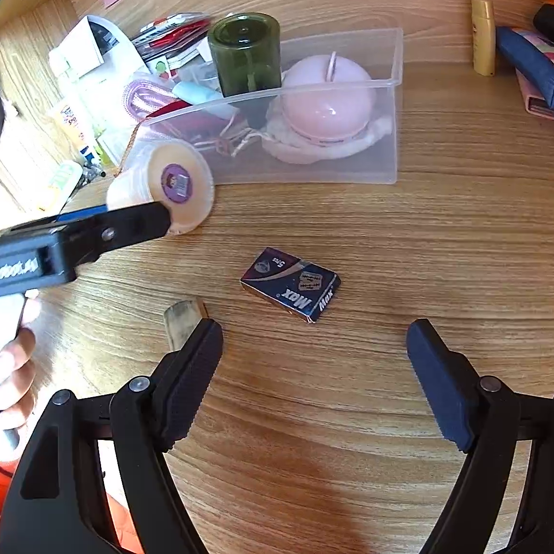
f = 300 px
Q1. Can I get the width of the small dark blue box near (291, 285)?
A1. Around 0.028 meters

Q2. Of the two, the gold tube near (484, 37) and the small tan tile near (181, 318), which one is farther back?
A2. The gold tube

